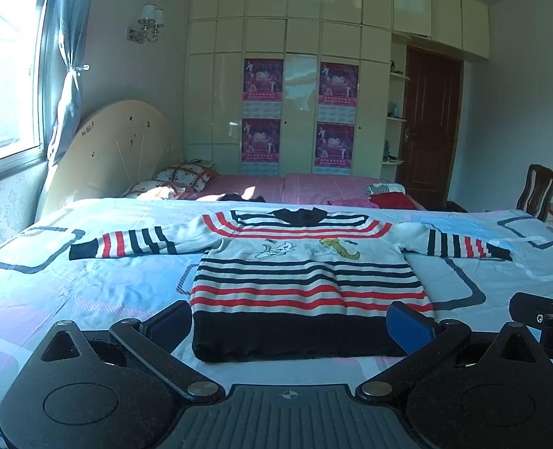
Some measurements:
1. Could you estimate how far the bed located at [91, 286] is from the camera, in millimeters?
467 mm
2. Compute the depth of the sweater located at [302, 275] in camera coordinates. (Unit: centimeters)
54.5 cm
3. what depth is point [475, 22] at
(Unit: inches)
89.0 in
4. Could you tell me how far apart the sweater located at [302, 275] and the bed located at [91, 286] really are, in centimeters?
40.2 cm
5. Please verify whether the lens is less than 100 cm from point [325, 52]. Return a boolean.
false
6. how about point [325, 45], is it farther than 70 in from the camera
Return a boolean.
true
